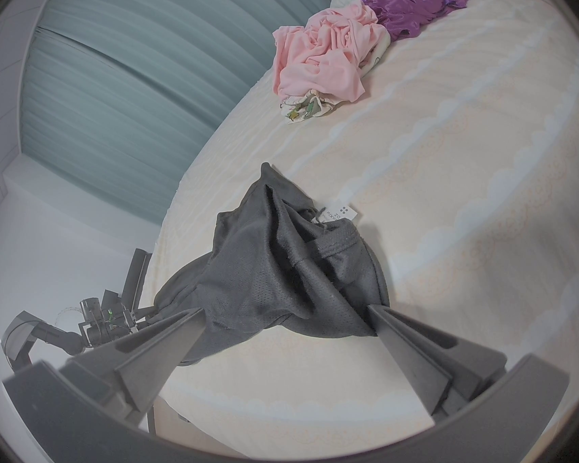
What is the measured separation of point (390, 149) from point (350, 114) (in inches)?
3.29

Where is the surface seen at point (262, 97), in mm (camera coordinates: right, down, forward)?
(-94, -481, 528)

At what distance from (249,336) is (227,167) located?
39.4 cm

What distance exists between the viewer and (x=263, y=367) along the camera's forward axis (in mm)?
132

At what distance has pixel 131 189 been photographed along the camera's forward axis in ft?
5.277

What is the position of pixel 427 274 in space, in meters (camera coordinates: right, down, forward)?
(0.079, 0.025, 0.085)

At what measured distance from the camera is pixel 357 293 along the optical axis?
0.333 feet

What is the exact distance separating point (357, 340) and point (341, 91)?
0.777 feet

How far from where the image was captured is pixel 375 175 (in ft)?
0.433

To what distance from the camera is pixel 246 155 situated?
14.04 inches

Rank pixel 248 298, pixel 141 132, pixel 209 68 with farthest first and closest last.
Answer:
1. pixel 141 132
2. pixel 209 68
3. pixel 248 298

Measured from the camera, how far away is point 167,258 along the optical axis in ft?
1.799

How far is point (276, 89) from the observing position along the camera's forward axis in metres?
0.272

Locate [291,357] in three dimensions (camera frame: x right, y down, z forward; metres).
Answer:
(0.002, 0.098, 0.121)

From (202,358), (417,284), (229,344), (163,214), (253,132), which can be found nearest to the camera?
(417,284)

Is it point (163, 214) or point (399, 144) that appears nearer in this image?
point (399, 144)

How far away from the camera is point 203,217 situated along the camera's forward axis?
39.8 centimetres

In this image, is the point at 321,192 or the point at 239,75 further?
the point at 239,75

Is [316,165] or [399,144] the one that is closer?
[399,144]

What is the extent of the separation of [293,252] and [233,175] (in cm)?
32.0

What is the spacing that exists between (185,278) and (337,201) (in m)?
0.296

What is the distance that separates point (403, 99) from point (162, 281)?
71.7cm

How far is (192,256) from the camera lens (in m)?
0.361
